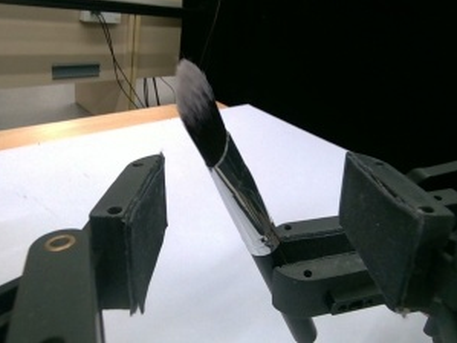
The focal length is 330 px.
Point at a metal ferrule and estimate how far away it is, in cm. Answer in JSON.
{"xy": [233, 178], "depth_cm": 9.3}
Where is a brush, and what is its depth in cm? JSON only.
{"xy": [199, 109], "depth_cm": 8.3}
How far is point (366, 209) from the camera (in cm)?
8.8
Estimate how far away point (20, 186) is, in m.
0.323
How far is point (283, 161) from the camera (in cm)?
47.2
